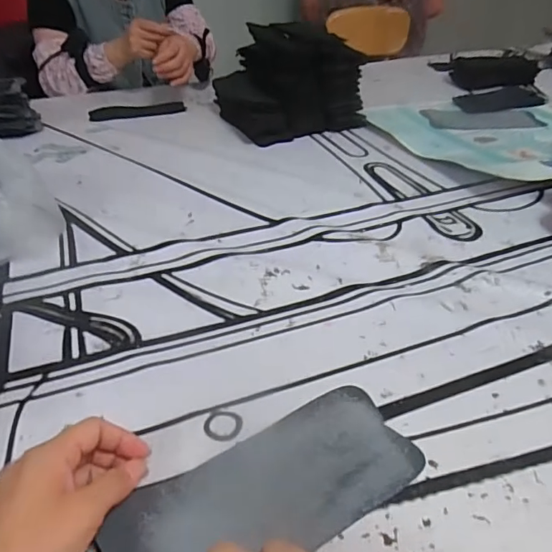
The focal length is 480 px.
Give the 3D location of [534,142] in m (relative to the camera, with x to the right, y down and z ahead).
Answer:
(0.439, -0.227, 0.824)

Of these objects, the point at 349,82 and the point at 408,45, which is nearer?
the point at 349,82

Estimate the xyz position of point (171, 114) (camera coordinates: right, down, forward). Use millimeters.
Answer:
(-210, -326, 976)

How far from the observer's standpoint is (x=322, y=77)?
84.3cm

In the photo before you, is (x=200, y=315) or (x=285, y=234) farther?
(x=285, y=234)

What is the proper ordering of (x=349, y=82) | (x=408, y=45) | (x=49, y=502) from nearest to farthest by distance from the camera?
1. (x=49, y=502)
2. (x=349, y=82)
3. (x=408, y=45)

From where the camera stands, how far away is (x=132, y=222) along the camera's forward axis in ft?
2.061

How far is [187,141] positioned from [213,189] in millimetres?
205

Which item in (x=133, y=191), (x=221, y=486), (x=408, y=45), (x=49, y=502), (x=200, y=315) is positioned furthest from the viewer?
(x=408, y=45)

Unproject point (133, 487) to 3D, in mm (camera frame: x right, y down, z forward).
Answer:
(-95, 142, 325)

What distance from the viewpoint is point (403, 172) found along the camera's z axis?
74.8 cm

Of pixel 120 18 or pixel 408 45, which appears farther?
pixel 408 45

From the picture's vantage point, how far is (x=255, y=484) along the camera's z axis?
352mm

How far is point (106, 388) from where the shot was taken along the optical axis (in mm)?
428

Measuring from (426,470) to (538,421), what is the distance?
0.112 metres

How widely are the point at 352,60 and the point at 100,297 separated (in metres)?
0.608

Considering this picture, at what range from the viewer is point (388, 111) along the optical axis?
0.927 meters

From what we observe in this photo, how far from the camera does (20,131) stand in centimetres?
86.3

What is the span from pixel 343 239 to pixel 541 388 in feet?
0.879

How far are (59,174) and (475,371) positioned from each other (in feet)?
2.119

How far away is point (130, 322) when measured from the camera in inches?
19.17

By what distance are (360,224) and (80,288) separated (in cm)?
35.0

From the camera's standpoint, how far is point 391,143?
0.831 meters
